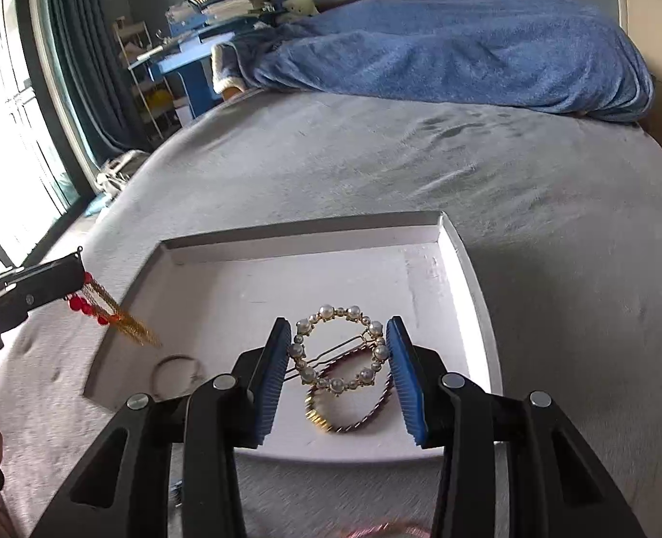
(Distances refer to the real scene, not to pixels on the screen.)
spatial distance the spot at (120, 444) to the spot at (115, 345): 8.4 inches
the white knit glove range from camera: Not visible
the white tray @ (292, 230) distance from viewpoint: 10.4 inches
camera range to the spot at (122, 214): 16.5 inches
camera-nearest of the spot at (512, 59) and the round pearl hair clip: The round pearl hair clip
